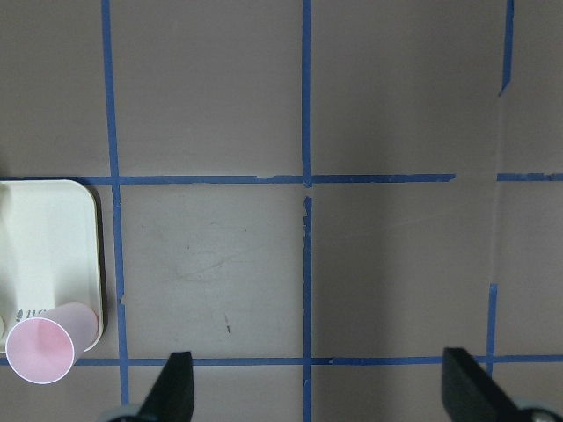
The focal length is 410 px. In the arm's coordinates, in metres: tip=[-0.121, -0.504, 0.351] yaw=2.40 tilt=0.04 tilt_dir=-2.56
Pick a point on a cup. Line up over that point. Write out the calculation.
Cup: pixel (46, 343)
Where the gripper would land: (293, 237)
Offset right in the picture ≈ -0.293 m
Offset up in the picture ≈ -0.114 m
Picture right, in the arm's axes = (cos(yaw), sin(yaw)) = (cos(2.40), sin(2.40)) = (-0.737, 0.675)
Picture up, in the arm's axes = (-sin(yaw), cos(yaw)) = (-0.675, -0.737)
Move = offset right × picture right + offset up × picture up = -0.293 × (-0.737, 0.675) + (-0.114) × (-0.675, -0.737) = (0.293, -0.114) m
Target = tip + move = (-0.121, -0.504) + (0.293, -0.114) = (0.172, -0.618) m
Length of the move = √(0.293² + (-0.114)²) = 0.314 m
Lined up to begin with (within 0.02 m)? 0.314 ≥ 0.02, so no
